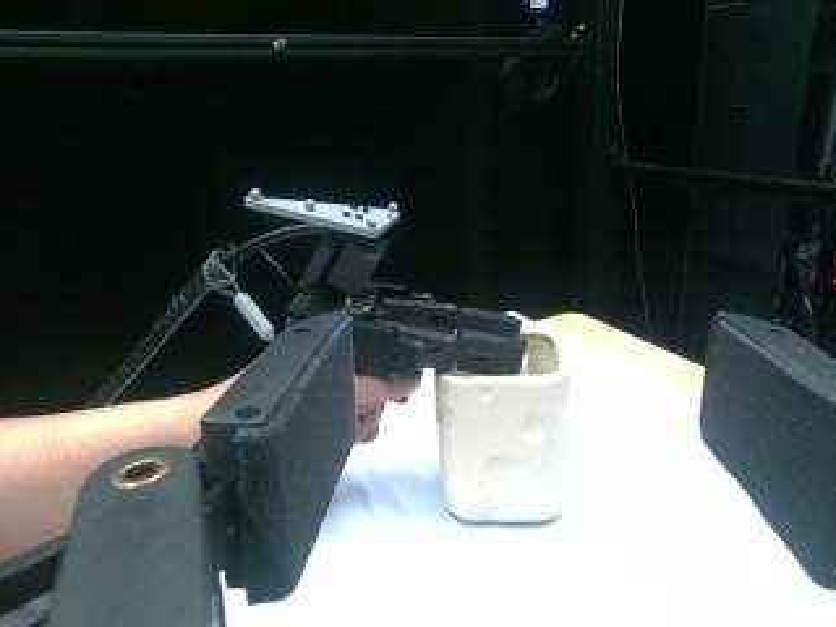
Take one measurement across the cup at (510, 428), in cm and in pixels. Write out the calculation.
Physical span ≈ 7.3 cm
Edges: (440, 428), (562, 428)
Span in pixels = 562 − 440 = 122 px
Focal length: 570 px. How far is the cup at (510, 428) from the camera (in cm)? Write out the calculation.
Depth = focal length × physical span / span in pixels = 570 × 7.3 / 122 = 34.1 cm
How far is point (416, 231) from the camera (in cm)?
137.3
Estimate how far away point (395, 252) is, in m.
1.36
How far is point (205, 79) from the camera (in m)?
1.03
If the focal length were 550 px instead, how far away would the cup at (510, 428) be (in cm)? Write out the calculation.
Depth = focal length × physical span / span in pixels = 550 × 7.3 / 122 = 32.9 cm
